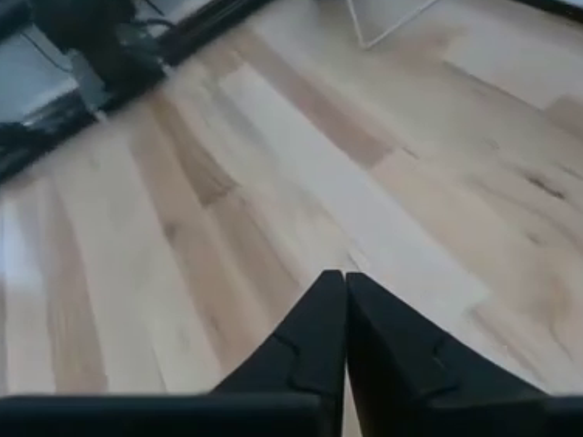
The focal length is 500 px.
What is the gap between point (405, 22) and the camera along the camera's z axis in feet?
1.810

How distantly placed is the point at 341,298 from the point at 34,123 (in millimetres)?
733

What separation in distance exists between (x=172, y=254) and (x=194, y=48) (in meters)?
0.360

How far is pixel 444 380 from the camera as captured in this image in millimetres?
62

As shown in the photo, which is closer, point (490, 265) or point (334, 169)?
point (490, 265)

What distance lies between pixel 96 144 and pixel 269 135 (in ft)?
0.843

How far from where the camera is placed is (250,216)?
0.453m

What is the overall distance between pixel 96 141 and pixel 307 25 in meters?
0.307

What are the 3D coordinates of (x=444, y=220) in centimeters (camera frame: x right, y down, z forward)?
(11.3, 0.2, 37.4)

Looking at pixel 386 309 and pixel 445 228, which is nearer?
pixel 386 309

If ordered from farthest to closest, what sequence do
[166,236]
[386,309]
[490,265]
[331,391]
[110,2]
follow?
[110,2] → [166,236] → [490,265] → [386,309] → [331,391]

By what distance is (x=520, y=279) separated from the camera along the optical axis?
0.326 m

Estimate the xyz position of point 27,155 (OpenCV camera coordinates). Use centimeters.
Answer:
(-35.9, -8.5, 68.3)

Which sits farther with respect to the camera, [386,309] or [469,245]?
[469,245]

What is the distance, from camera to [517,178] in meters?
0.374

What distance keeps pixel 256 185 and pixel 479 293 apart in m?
0.229

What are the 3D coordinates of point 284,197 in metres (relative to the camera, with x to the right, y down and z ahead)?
(-0.006, -0.019, 0.451)

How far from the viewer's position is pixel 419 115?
45.5cm

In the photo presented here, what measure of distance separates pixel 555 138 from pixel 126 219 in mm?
408

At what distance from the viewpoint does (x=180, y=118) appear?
0.604 m

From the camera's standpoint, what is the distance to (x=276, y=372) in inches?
2.53

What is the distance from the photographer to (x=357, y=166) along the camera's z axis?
0.442 metres

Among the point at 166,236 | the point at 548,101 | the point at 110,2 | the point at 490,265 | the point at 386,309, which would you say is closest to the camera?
the point at 386,309
